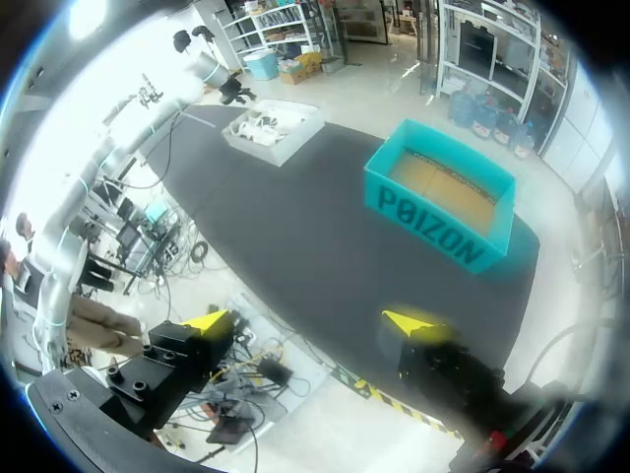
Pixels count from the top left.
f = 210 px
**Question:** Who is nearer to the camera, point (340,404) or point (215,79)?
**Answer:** point (215,79)

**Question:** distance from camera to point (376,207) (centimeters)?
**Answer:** 56.7 centimeters

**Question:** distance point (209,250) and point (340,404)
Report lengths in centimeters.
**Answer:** 153.4 centimeters

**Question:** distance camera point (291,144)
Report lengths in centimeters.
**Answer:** 72.7 centimeters

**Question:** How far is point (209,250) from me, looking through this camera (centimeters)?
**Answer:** 163.1 centimeters

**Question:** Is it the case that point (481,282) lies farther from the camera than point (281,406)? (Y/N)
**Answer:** N

